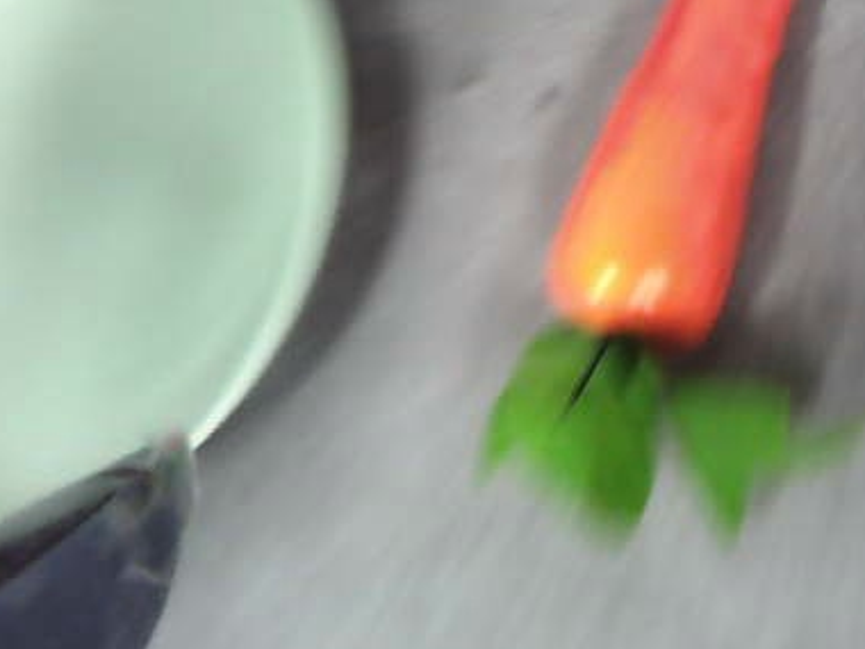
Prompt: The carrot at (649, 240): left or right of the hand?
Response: That's right.

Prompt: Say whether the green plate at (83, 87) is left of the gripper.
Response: yes

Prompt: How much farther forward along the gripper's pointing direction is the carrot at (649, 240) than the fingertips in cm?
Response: Roughly 9.2 centimeters ahead of the tips.

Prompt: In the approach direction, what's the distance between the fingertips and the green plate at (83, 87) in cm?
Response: 19.2 centimeters in the pointing direction.

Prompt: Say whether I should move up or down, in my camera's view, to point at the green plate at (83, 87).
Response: Up, in the camera frame.

